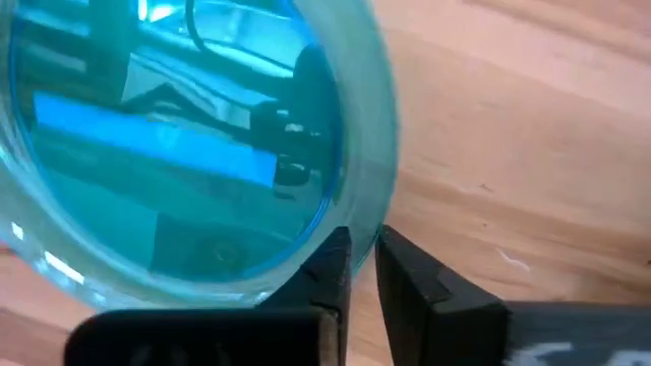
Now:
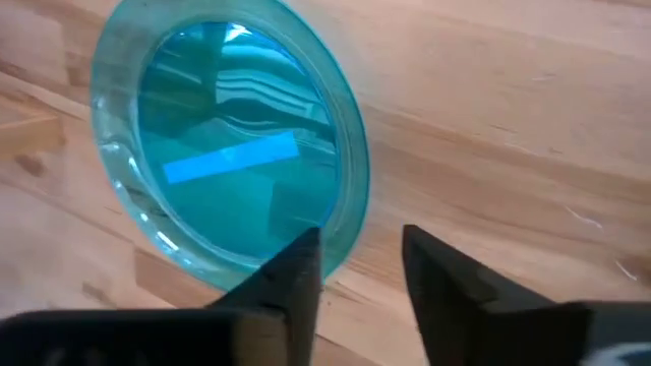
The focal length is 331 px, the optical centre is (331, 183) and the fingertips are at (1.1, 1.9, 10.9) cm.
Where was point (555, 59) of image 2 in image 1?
[496, 87]
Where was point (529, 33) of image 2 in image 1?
[471, 53]
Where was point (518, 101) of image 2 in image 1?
[453, 131]
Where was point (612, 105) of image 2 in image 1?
[547, 141]
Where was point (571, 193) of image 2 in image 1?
[501, 234]
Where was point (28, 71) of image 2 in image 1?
out of view
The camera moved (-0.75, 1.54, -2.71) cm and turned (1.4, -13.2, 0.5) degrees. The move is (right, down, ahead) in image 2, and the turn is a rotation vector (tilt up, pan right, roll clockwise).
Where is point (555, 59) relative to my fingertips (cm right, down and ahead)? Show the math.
Match in image 1: (496, 87)
Lens distortion: small
Corrected for the turn = (496, 87) rotated by (-1.4, 13.2, -0.5) degrees = (603, 79)
Parallax in x = 603 - 555 = 48 px
Pixels from centre = 603 - 331 = 272 px
Depth = (focal length · move right - pixels from centre · move ahead) / parallax = (331 · (-0.75) - 272 · (-2.71)) / 48 = (-248.25 - (-737.12)) / 48 = 488.87 / 48 = 10.2 cm
Right of the camera = (x - centre x) · depth / focal length = (555 - 331) · 10.2 / 331 = 6.9 cm
Down from the camera = (y - centre y) · depth / focal length = (59 - 183) · 10.2 / 331 = -3.8 cm
Offset = (right, down, depth) - fingertips = (6.9, -3.8, 10.2) - (1.1, 1.9, 10.9) = (5.8, -5.7, -0.7) cm
Is that point where the fingertips would close? no
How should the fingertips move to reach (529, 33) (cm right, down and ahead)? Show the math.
Match in image 1: (471, 53)
Lens distortion: small
Corrected for the turn = (471, 53) rotated by (-1.4, 13.2, -0.5) degrees = (569, 43)
Parallax in x = 569 - 529 = 40 px
Pixels from centre = 569 - 331 = 238 px
Depth = (focal length · move right - pixels from centre · move ahead) / parallax = (331 · (-0.75) - 238 · (-2.71)) / 40 = (-248.25 - (-644.98)) / 40 = 396.73 / 40 = 9.9 cm
Right of the camera = (x - centre x) · depth / focal length = (529 - 331) · 9.9 / 331 = 5.9 cm
Down from the camera = (y - centre y) · depth / focal length = (33 - 183) · 9.9 / 331 = -4.5 cm
Offset = (right, down, depth) - fingertips = (5.9, -4.5, 9.9) - (1.1, 1.9, 10.9) = (4.8, -6.4, -1.0) cm
Is that point where the fingertips would close? no
